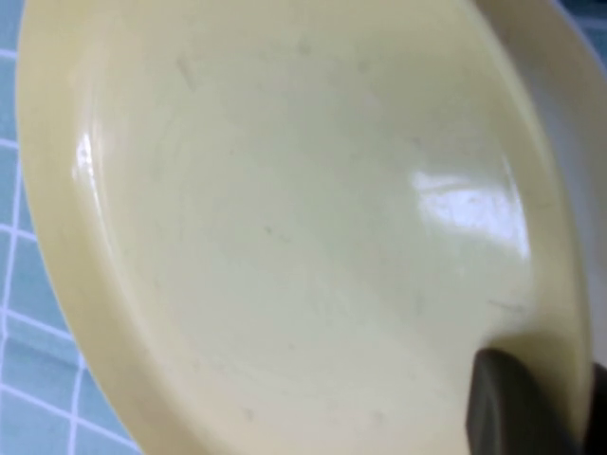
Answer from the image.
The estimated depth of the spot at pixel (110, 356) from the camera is 22 centimetres.
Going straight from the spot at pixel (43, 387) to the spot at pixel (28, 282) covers 6 centimetres.
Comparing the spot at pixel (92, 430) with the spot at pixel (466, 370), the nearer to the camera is the spot at pixel (466, 370).
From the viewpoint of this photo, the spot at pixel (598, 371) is 10 centimetres away.
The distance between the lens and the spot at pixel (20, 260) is 32 centimetres.
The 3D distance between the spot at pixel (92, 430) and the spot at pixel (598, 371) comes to 29 centimetres.
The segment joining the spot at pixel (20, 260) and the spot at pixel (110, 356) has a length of 13 centimetres.
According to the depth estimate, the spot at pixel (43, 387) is 33 centimetres from the camera.
